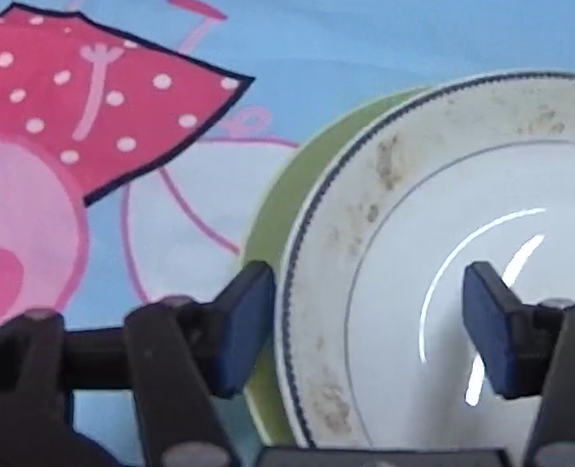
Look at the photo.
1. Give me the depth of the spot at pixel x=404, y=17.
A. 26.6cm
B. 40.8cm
A.
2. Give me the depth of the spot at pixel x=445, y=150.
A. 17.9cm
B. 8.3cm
A.
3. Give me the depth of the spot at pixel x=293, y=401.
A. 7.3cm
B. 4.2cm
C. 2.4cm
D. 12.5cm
D.
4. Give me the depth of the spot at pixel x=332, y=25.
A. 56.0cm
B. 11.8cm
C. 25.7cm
C.
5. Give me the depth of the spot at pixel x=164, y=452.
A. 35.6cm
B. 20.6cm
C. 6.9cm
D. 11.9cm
C.
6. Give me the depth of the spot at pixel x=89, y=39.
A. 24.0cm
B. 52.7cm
A.
